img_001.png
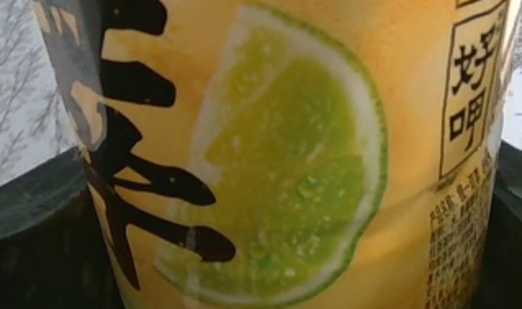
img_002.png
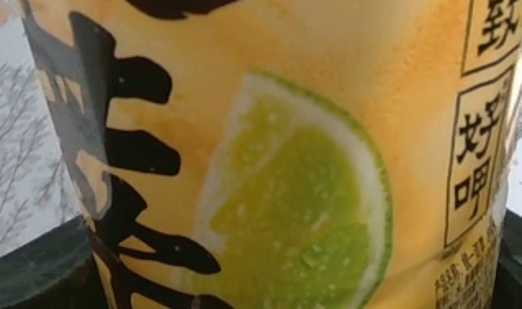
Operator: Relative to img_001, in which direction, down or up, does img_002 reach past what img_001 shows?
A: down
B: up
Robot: B
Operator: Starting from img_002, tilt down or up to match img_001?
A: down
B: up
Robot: A
